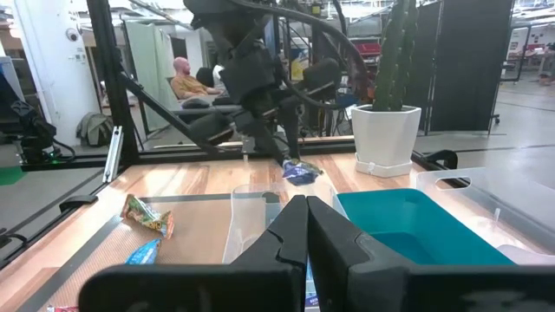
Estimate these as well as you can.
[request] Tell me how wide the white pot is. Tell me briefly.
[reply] Probably around 125 mm.
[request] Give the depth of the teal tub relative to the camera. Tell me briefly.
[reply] Estimated at 407 mm.
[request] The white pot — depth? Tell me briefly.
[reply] About 588 mm from the camera.
